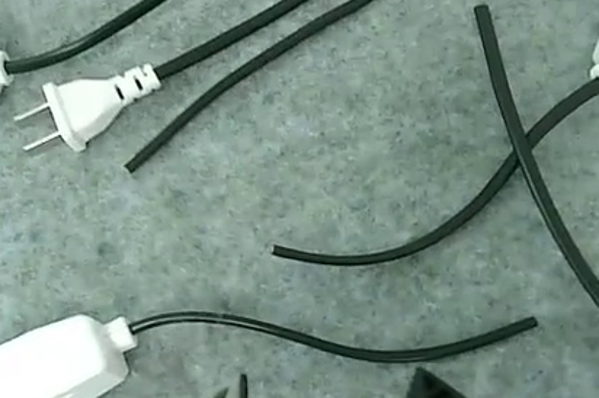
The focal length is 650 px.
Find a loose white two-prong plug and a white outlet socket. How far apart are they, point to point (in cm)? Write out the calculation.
Loose white two-prong plug: pixel (77, 108), depth ≈ 23.2 cm
White outlet socket: pixel (28, 376), depth ≈ 19.0 cm
Gap in the image plane ≈ 8.9 cm
Depth gap = 23.2 - 19.0 = 4.2 cm
Straight-line distance = √(gap in the image plane² + depth gap²) = √(8.9² + 4.2²) = 9.8 cm
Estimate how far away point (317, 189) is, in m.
0.23
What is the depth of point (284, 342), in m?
0.21
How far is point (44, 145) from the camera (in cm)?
24.2
